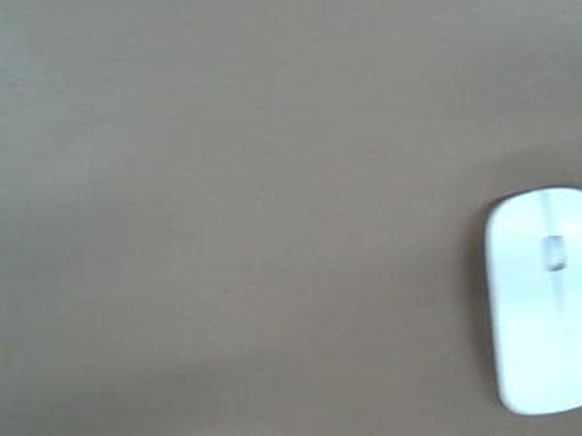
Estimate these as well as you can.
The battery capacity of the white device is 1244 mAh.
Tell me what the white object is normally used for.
Moving a computer's pointer and clicking
Determine the distance from the point at [199, 371] to the mouse at pixel [554, 300]. Tell me briefly.
About 17.2 centimeters apart.
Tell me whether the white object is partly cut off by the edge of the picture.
Yes, part of it is out of the frame.
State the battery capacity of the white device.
1244 mAh
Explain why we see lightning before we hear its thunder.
Light travels much faster through air than sound does.
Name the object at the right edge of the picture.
A computer mouse
Depth estimate for the mouse at pixel [554, 300], please. Tell me briefly.
30.0 centimeters from the camera.
